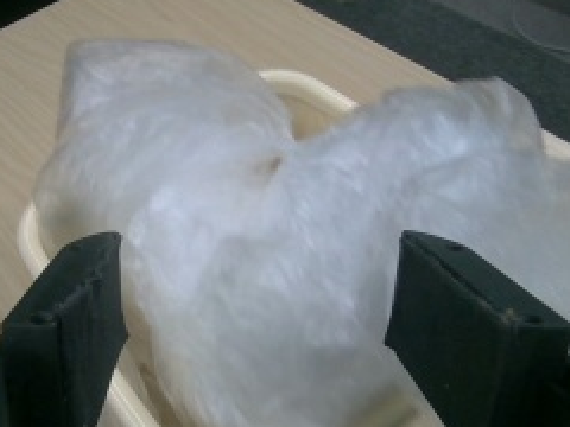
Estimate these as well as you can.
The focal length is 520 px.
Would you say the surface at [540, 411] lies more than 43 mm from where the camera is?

yes

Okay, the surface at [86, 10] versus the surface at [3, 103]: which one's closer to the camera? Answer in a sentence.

Of the surface at [86, 10] and the surface at [3, 103], the one in front from the camera's view is the surface at [3, 103].

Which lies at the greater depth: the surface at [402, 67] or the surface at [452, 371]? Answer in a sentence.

Of the surface at [402, 67] and the surface at [452, 371], the more distant from the viewpoint is the surface at [402, 67].

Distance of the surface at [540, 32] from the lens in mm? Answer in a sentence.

The range from the camera to the surface at [540, 32] is 1610 mm.

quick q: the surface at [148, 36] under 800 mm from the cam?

yes

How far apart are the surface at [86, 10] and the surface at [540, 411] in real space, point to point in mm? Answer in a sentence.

The distance separating the surface at [86, 10] and the surface at [540, 411] is roughly 590 mm.

